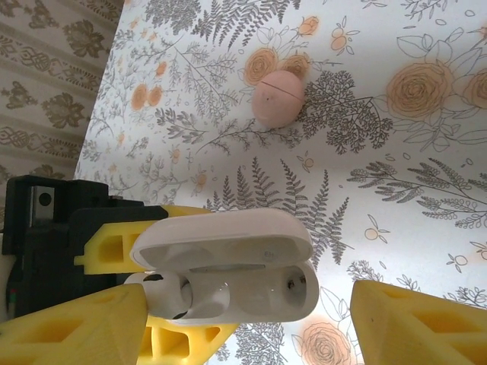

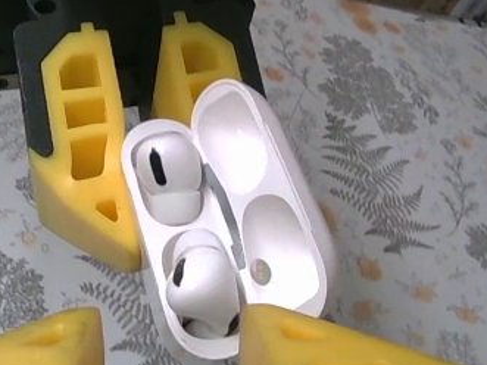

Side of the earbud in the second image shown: left.
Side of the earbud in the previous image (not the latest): left.
